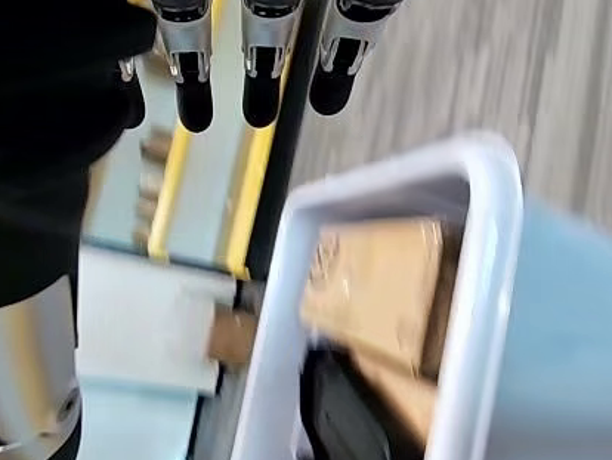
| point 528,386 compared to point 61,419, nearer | Point 61,419. |
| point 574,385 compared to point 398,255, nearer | Point 574,385. |
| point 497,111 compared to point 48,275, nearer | Point 48,275. |
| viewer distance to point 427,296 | 341 millimeters. |
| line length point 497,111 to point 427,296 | 558 millimeters. |
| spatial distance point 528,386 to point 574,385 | 44 millimeters. |
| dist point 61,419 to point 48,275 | 36 millimeters. |
